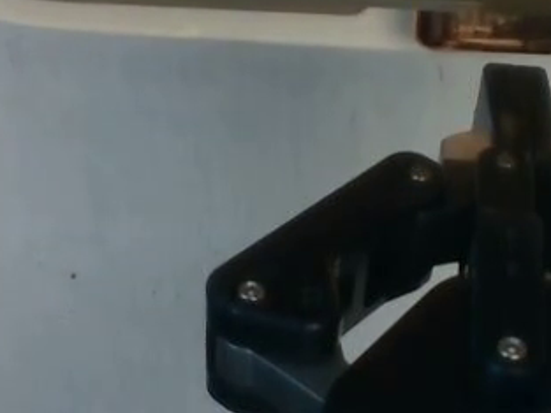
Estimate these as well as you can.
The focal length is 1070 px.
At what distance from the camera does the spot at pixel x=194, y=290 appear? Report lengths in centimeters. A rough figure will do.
Depth: 45 cm.

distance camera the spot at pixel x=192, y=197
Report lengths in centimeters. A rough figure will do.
That's 44 cm.

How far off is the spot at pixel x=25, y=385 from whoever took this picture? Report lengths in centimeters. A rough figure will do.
Approximately 48 cm.

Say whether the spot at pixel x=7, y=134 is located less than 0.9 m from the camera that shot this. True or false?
True

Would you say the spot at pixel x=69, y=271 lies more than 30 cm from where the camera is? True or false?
True

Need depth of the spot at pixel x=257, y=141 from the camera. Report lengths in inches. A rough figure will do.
Depth: 17 in.

